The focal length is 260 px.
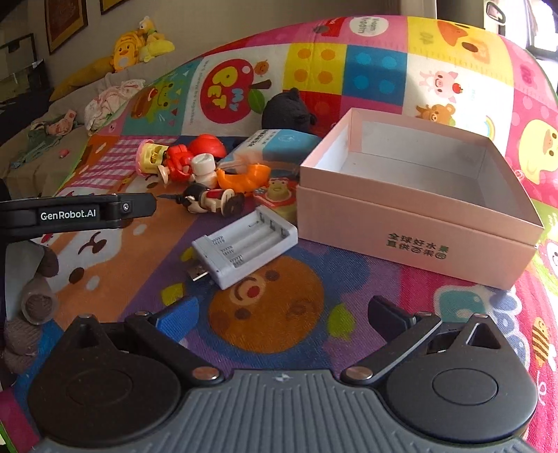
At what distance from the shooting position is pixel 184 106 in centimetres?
45.0

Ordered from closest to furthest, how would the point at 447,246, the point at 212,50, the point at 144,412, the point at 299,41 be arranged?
the point at 144,412, the point at 447,246, the point at 299,41, the point at 212,50

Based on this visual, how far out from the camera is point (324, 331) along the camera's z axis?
0.159 metres

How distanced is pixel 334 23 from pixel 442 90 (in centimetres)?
22.7

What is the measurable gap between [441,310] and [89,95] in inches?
77.25

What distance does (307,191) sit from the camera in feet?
0.642

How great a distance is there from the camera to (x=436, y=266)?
17.9cm

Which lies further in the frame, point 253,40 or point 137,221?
point 253,40

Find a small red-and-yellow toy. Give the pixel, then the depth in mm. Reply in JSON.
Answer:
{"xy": [277, 193], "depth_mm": 243}

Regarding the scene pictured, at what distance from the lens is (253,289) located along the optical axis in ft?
0.620

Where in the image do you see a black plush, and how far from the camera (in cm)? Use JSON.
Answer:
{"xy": [289, 111], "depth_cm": 33.1}

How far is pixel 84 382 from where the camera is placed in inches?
1.61

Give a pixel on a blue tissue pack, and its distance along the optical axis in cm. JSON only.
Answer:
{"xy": [276, 143], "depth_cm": 28.0}

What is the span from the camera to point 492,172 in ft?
0.743

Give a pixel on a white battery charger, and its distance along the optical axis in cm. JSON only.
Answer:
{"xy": [244, 249], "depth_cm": 20.7}

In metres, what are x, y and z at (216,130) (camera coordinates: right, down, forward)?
(-0.121, -0.192, 0.443)

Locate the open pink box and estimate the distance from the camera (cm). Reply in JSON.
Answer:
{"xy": [418, 209], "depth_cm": 16.2}

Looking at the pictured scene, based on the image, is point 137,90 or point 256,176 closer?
point 256,176

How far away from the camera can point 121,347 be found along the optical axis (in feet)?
0.247

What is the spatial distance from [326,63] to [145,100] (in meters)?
0.412

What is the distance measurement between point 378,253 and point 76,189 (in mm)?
494

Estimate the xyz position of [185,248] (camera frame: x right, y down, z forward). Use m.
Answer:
(-0.089, 0.013, 0.226)
